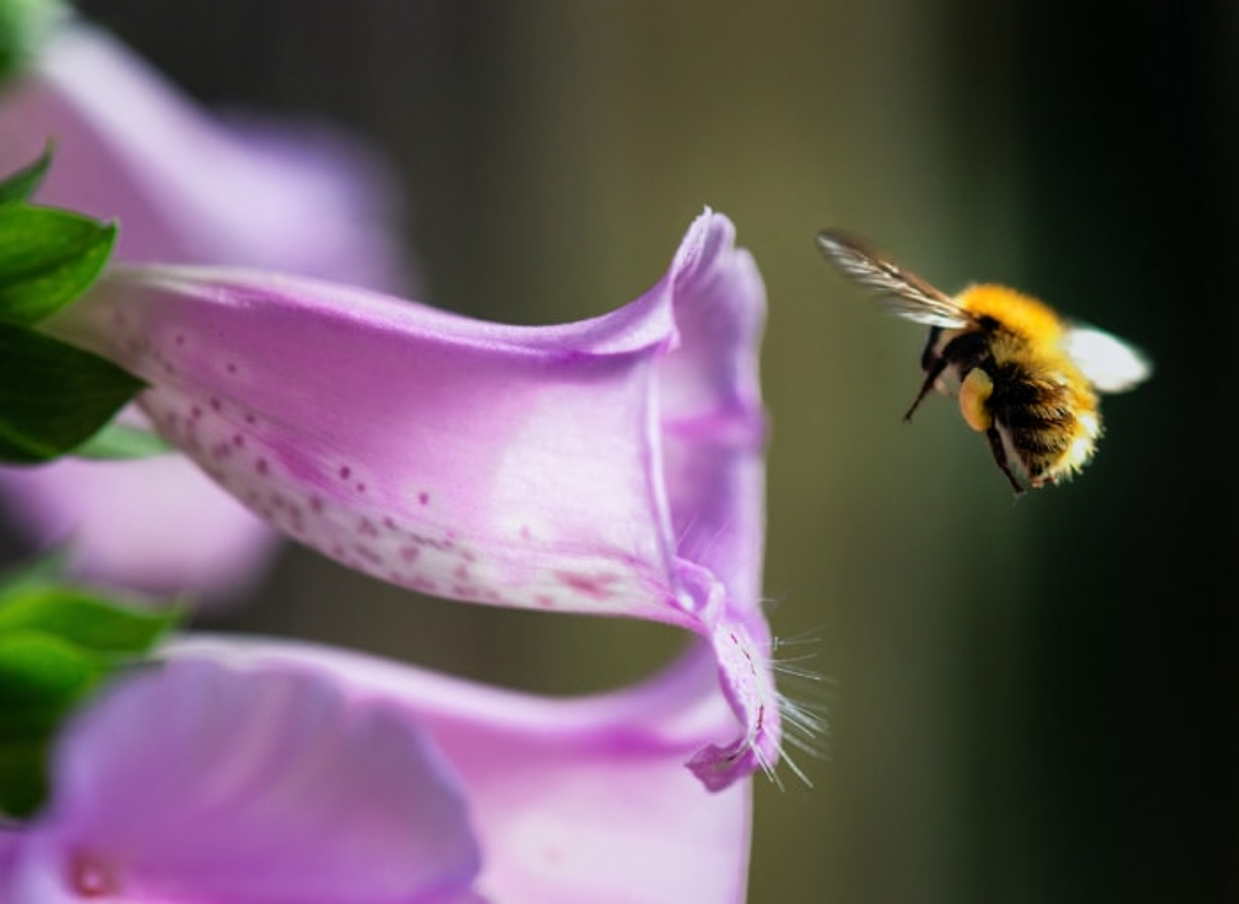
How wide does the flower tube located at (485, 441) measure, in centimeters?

~2.5 centimeters

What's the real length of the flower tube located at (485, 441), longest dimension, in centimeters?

~4.0 centimeters

